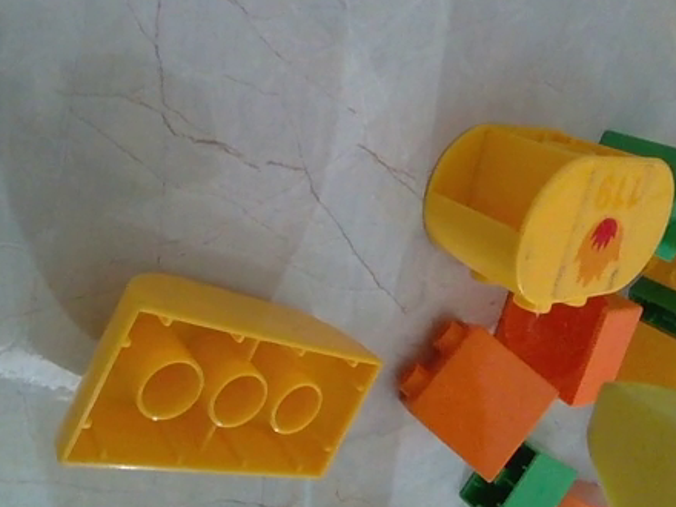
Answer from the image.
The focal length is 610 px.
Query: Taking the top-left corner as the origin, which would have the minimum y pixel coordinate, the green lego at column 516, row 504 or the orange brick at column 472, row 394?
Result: the orange brick
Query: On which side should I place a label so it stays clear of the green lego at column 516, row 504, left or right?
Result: left
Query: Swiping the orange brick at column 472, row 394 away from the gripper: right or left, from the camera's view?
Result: right
